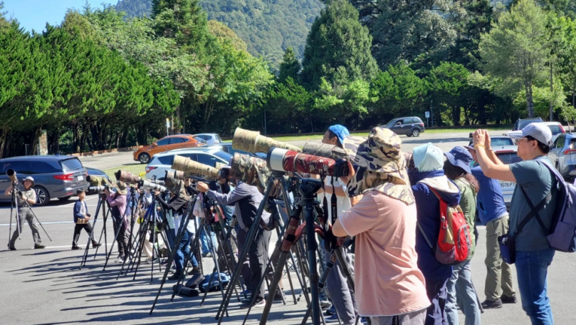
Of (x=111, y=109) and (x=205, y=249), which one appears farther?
(x=111, y=109)

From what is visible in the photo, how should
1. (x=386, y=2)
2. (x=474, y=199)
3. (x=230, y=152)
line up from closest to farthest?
(x=474, y=199) < (x=230, y=152) < (x=386, y=2)

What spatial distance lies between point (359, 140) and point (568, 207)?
5.72ft

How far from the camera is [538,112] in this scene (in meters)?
49.8

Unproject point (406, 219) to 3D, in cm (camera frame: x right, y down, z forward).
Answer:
(71, 34, 373)

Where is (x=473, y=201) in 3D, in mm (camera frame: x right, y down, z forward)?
(1784, 374, 5988)

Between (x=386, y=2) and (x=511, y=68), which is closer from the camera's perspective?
(x=511, y=68)

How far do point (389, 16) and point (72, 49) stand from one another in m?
38.5

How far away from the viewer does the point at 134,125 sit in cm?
5031

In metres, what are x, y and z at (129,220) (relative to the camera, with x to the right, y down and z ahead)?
(-3.09, 1.13, 12.08)

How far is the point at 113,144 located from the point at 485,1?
3827cm

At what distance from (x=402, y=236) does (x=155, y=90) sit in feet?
148

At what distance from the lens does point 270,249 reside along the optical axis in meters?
11.2

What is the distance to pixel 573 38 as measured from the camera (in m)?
44.7

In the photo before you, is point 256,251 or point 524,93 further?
point 524,93

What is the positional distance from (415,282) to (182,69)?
47612 mm

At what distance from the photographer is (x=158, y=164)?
906 inches

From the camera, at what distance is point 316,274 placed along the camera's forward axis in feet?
13.8

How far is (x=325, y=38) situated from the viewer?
5875 centimetres

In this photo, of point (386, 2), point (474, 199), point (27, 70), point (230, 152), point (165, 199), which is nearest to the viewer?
point (474, 199)

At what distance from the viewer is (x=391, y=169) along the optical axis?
145 inches

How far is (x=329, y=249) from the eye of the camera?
4.19 m

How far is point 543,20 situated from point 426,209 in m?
40.9
